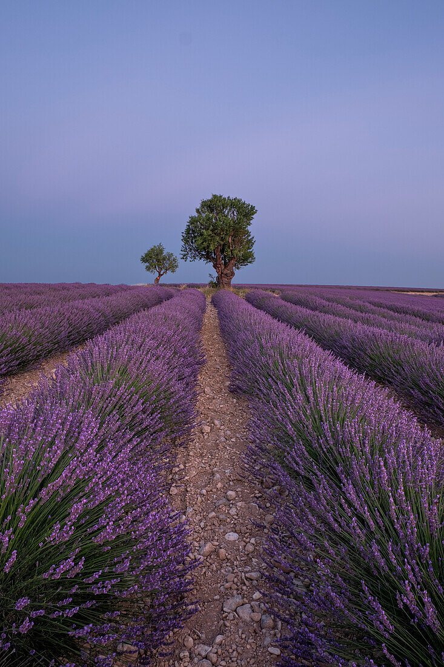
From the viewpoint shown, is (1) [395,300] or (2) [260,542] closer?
(2) [260,542]

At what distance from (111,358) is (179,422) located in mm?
847

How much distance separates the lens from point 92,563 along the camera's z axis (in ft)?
3.53

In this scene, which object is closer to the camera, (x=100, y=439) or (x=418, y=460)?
(x=418, y=460)

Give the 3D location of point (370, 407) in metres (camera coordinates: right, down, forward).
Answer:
(0.98, 0.49, 1.98)

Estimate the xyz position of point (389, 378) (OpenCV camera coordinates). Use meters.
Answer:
(2.27, 0.61, 4.10)

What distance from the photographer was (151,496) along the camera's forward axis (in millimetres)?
1602

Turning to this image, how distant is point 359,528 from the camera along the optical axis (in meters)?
1.22

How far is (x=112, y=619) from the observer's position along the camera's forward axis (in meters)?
1.05

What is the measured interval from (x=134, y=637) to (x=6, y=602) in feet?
1.56

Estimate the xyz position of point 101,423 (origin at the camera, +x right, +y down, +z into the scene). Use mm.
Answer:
(-756, 564, 1891)

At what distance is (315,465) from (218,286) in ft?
62.5

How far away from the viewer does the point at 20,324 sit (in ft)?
14.4

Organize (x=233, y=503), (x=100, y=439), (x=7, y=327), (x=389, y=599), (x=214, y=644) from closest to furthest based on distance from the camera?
1. (x=389, y=599)
2. (x=214, y=644)
3. (x=100, y=439)
4. (x=233, y=503)
5. (x=7, y=327)

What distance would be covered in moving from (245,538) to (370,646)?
2.92ft

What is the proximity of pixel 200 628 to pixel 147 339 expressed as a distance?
7.40ft

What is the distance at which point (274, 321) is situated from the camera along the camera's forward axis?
5105mm

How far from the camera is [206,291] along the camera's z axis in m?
20.2

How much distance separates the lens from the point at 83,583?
3.51 ft

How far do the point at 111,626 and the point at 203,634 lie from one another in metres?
0.47

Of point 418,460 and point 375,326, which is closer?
point 418,460

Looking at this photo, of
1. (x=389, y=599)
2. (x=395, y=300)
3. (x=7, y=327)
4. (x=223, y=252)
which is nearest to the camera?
(x=389, y=599)

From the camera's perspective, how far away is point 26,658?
0.86 metres
